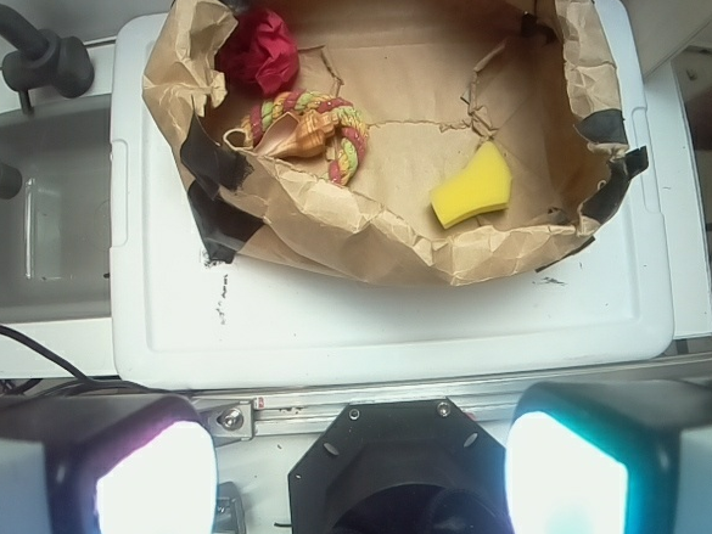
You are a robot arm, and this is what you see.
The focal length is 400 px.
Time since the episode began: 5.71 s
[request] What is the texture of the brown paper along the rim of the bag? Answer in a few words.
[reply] Crumpled and wrinkled
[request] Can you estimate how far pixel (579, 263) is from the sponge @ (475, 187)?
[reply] A straight line from the sponge @ (475, 187) to pixel (579, 263) would be 3.9 inches long.
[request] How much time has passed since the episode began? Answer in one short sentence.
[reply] 5.71 seconds have passed since the episode began.
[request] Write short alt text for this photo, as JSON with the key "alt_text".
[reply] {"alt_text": "View from above of a brown paper bag holding a few small colourful objects, on a white plastic surface, with a gripper in the foreground."}
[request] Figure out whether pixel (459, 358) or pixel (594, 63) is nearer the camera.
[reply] Of pixel (594, 63) and pixel (459, 358), the shallower in depth is pixel (594, 63).
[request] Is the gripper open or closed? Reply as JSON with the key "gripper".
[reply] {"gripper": "open"}
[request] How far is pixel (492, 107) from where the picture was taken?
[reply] Pixel (492, 107) sits 12.2 inches from the camera.
